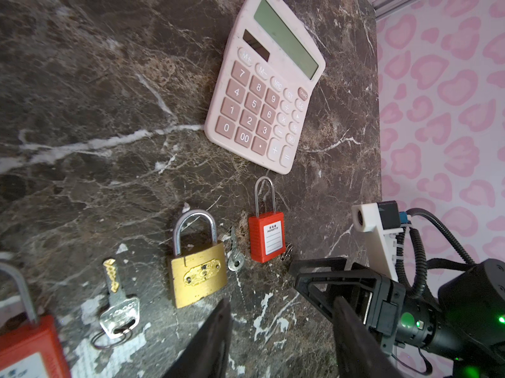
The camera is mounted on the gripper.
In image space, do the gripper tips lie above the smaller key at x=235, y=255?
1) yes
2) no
2)
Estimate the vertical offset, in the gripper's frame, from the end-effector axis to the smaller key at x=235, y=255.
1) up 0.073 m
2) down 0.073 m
2)
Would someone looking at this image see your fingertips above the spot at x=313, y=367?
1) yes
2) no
1)
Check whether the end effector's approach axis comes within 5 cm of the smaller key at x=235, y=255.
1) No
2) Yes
1)
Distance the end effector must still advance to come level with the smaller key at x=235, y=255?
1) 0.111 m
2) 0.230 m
1)
